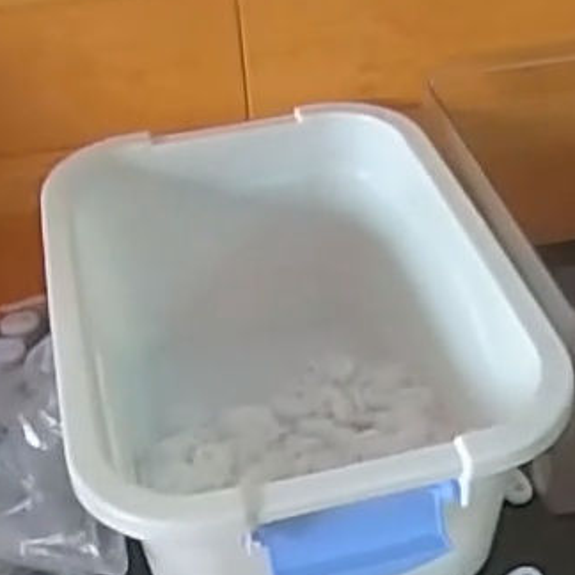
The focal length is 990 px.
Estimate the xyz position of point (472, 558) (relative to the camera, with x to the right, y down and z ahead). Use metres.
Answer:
(0.081, 0.119, 0.431)

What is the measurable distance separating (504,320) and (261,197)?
0.178 meters

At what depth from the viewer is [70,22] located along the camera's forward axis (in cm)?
50.2

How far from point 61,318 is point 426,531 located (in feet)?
0.566

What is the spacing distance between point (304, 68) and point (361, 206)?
0.263 ft

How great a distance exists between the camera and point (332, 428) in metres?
0.501

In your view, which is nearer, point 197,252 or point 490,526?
point 490,526

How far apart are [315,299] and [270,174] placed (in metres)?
0.072

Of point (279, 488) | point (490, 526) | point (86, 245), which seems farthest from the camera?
point (86, 245)

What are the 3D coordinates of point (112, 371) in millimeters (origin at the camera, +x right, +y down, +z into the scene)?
(-91, 44, 520)

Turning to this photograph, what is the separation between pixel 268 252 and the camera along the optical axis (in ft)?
1.779

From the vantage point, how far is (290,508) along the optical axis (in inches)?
13.37

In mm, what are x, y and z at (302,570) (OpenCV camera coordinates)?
(6, 104, 362)

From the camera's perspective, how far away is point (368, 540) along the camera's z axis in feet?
1.201

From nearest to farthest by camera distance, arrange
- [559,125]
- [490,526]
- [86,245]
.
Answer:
[490,526], [86,245], [559,125]

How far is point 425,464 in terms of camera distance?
0.348 meters

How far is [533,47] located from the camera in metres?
0.549

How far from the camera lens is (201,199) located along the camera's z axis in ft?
1.742

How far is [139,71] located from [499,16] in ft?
0.638

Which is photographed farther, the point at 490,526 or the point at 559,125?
the point at 559,125

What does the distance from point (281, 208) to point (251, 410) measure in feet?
0.364

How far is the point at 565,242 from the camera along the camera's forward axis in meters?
0.620
